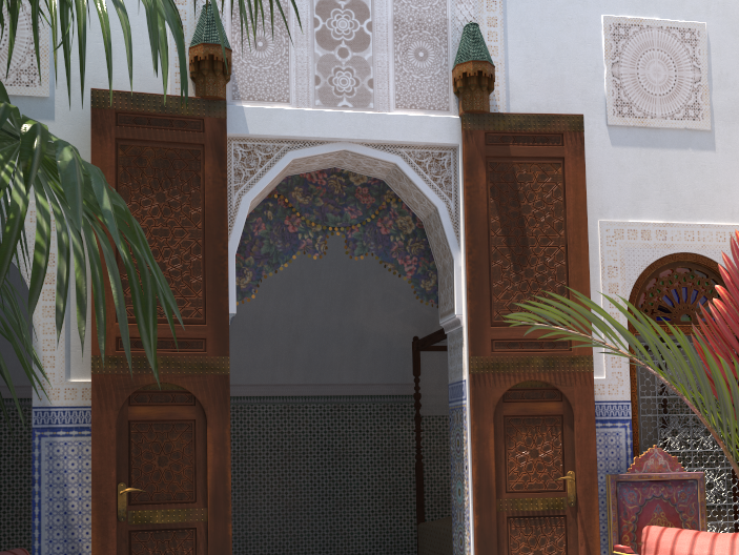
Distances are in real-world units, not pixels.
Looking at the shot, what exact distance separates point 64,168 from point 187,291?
58.8 inches

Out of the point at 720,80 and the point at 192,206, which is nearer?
the point at 192,206

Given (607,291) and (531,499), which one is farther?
(607,291)

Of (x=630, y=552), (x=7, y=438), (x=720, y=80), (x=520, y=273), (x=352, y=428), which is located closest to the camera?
(x=630, y=552)

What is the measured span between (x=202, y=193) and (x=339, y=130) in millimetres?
705

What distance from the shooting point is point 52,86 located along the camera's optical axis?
4.07 meters

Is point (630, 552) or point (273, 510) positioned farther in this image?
point (273, 510)

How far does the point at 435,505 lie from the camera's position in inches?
270

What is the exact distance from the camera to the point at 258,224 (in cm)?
444

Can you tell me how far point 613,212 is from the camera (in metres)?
4.53

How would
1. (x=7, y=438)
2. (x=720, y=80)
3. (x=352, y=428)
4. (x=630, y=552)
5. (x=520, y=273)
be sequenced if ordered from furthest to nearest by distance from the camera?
(x=352, y=428) > (x=7, y=438) > (x=720, y=80) > (x=520, y=273) > (x=630, y=552)

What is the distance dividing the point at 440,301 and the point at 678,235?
1.20m

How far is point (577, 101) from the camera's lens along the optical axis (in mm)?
4600

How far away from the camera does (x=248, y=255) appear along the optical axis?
4.40 meters

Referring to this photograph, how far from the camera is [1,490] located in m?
6.23

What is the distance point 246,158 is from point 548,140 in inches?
55.1

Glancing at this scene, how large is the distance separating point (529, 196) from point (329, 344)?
115 inches

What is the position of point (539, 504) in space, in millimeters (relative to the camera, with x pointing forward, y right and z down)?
(4078, 769, 1018)

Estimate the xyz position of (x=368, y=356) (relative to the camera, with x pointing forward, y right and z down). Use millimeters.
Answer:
(6974, -8, 604)

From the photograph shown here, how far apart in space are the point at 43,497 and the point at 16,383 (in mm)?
2911

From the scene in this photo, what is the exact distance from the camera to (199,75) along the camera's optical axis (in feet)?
13.6

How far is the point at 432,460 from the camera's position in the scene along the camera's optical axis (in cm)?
692

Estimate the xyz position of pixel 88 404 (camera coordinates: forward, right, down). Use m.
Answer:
(3.84, -1.19, 0.53)
